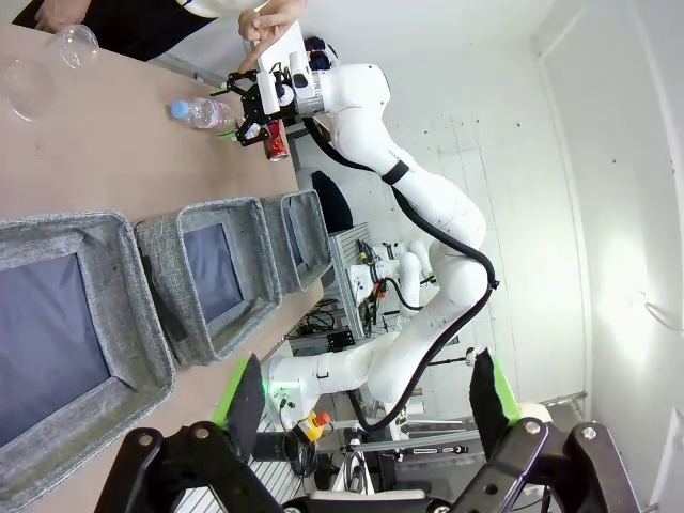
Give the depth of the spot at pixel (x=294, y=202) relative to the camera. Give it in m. 1.074m.
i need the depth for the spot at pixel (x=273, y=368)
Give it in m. Depth: 1.058m.
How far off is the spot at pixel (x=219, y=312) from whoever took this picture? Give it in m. Roughly 0.659m from the viewpoint.
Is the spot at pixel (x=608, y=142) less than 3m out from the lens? yep
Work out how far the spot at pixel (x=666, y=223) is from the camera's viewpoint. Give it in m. Looks like 1.706m.
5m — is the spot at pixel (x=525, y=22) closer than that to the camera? yep
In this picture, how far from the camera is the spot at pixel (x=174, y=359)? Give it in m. Its depth is about 0.519m.
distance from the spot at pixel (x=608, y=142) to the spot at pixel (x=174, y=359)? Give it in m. Just about 2.870m.
